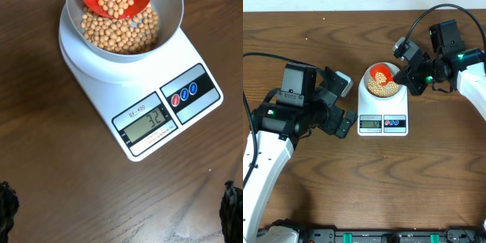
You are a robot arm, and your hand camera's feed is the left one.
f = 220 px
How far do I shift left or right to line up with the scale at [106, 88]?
Left 17 millimetres

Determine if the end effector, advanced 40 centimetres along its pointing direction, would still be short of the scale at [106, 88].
Nope

